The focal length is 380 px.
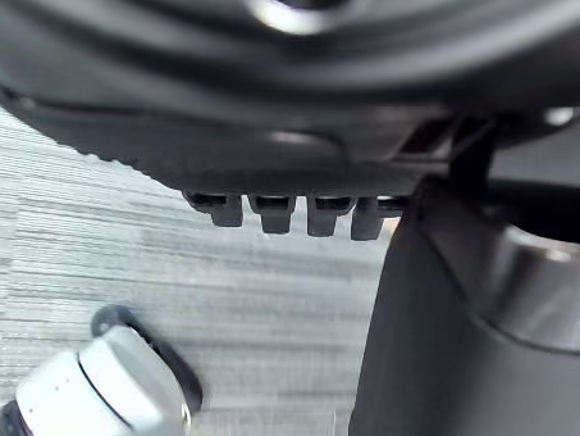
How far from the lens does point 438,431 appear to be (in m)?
0.044

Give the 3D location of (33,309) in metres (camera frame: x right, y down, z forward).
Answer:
(-0.341, 0.123, 0.507)

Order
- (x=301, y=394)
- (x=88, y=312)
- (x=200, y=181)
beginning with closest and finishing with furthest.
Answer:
(x=200, y=181)
(x=88, y=312)
(x=301, y=394)

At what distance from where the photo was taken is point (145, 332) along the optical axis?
1.777 feet

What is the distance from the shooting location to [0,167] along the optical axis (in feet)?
1.756

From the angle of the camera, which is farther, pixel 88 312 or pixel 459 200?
pixel 88 312

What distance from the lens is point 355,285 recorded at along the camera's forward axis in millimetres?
672

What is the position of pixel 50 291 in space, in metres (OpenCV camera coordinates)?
(-0.324, 0.101, 0.518)

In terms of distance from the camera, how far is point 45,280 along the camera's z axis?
0.519 meters

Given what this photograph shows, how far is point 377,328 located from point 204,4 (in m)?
0.051

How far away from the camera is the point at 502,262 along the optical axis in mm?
39

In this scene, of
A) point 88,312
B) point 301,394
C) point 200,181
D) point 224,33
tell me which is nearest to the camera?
point 224,33

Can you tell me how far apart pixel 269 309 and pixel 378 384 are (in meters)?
0.566

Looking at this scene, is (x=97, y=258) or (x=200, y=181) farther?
(x=97, y=258)

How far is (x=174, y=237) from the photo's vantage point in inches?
23.07

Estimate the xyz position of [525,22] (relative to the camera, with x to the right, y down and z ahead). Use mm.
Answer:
(21, -17, 36)

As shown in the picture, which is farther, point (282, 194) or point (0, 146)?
point (0, 146)

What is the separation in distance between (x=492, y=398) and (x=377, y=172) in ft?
0.120

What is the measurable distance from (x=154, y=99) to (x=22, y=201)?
1.958 feet

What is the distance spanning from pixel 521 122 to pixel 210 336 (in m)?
0.578

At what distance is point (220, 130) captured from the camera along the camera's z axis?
51 millimetres

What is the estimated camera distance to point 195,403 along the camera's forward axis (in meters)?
0.535

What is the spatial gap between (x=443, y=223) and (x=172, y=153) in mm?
42
